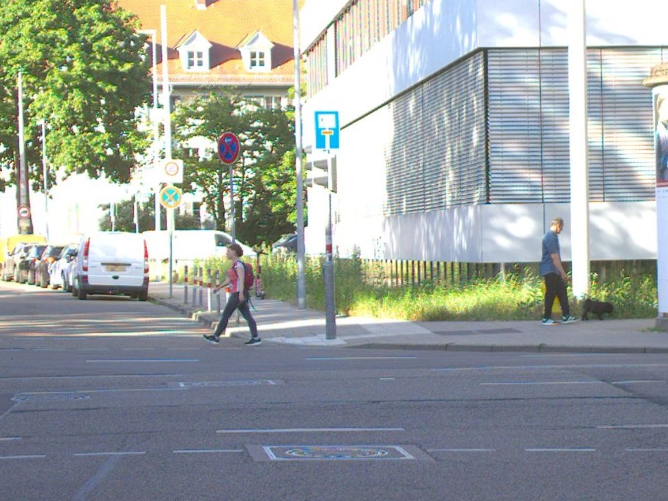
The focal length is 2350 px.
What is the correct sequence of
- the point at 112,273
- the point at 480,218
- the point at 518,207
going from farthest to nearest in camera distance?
the point at 112,273, the point at 480,218, the point at 518,207

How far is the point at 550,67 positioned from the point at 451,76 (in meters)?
8.70

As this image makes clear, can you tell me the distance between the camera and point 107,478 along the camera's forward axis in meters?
15.1

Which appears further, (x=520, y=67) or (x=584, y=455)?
(x=520, y=67)

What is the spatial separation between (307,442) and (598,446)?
7.15ft

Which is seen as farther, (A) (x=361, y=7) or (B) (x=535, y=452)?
(A) (x=361, y=7)

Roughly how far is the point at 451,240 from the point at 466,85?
4167 mm

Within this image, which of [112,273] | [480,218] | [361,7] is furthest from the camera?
[361,7]

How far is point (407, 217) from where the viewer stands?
63689 mm

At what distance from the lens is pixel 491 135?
49162mm

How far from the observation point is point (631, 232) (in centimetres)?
4704

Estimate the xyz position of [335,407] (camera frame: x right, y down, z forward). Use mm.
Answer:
(8, 1396, 21145)

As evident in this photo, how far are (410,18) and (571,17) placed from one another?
1768 centimetres

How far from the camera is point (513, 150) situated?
4694 centimetres

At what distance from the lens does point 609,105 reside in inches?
1853

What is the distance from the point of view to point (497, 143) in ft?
159

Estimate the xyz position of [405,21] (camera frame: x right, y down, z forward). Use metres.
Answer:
(2.01, -6.43, 66.70)

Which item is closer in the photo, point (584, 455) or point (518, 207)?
point (584, 455)

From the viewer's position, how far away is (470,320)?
40259 millimetres

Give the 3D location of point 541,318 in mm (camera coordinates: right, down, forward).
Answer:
(3554, 1152, 40252)

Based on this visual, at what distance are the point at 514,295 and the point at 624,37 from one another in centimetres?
819

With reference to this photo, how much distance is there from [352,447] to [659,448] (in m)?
2.25

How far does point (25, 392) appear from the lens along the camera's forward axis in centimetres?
2426
